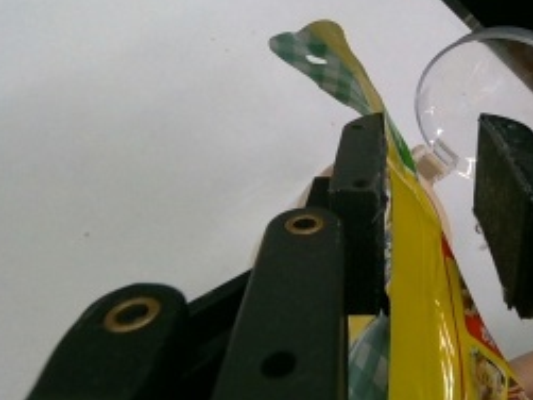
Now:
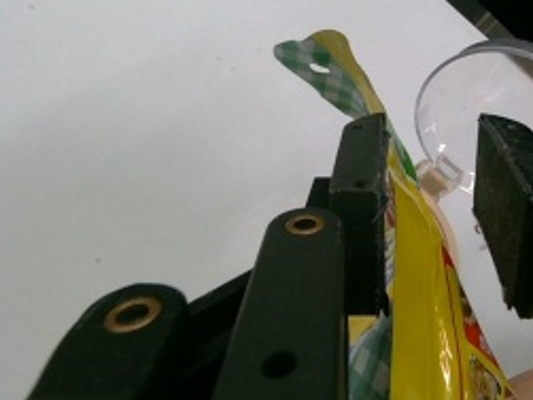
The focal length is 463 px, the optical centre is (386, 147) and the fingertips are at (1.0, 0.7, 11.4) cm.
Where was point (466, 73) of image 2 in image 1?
[466, 59]
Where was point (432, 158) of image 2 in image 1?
[428, 142]
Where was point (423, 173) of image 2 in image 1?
[419, 157]
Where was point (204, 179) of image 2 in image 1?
[197, 158]
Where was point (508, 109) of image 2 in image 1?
[506, 98]
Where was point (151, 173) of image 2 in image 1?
[143, 149]
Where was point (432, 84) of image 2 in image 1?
[433, 68]
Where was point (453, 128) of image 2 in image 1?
[452, 114]
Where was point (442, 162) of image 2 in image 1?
[439, 147]
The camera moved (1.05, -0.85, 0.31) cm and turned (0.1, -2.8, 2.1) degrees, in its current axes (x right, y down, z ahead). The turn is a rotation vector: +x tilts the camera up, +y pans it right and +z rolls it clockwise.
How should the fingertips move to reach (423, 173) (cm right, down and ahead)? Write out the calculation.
Same point in image 1: (419, 157)
Lens distortion: small
With the camera's turn undone = (419, 157) rotated by (-0.1, 2.8, -2.1) degrees = (442, 156)
Shift in x = 442 - 423 = 19 px
Pixels from centre = 442 - 386 = 56 px
Depth = (focal length * move right - pixels from centre * move ahead) / shift = (463 * 1.05 - 56 * 0.31) / 19 = (486.15 - 17.36) / 19 = 468.79 / 19 = 24.7 cm
Right of the camera = (x - centre x) * depth / focal length = (423 - 386) * 24.7 / 463 = 2.0 cm
Down from the camera = (y - centre y) * depth / focal length = (173 - 147) * 24.7 / 463 = 1.4 cm
From the fingertips = (right, down, depth) - fingertips = (2.0, 1.4, 24.7) - (1.0, 0.7, 11.4) = (1.0, 0.7, 13.3) cm
Would the fingertips close on that exact spot? no
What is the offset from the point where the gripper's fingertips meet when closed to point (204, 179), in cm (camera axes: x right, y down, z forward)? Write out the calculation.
Same point in image 1: (197, 158)
Lens distortion: small
With the camera's turn undone = (197, 158) rotated by (-0.1, 2.8, -2.1) degrees = (223, 165)
Shift in x = 223 - 204 = 19 px
Pixels from centre = 223 - 386 = -163 px
Depth = (focal length * move right - pixels from centre * move ahead) / shift = (463 * 1.05 - (-163) * 0.31) / 19 = (486.15 - (-50.53)) / 19 = 536.68 / 19 = 28.2 cm
Right of the camera = (x - centre x) * depth / focal length = (204 - 386) * 28.2 / 463 = -11.1 cm
Down from the camera = (y - centre y) * depth / focal length = (179 - 147) * 28.2 / 463 = 1.9 cm
From the fingertips = (right, down, depth) - fingertips = (-11.1, 1.9, 28.2) - (1.0, 0.7, 11.4) = (-12.1, 1.2, 16.8) cm
Would the fingertips close on that exact spot? no
